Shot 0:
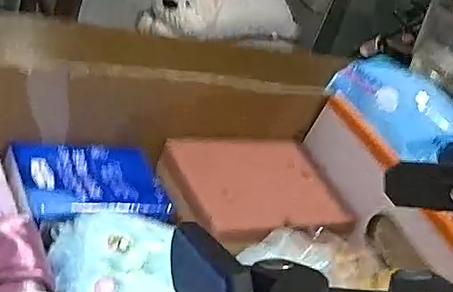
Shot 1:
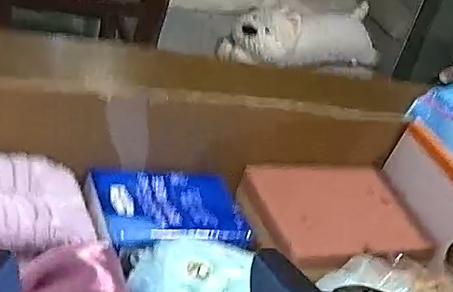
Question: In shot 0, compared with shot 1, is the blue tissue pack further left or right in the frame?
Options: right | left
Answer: left

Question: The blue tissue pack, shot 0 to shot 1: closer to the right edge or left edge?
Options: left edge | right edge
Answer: right edge

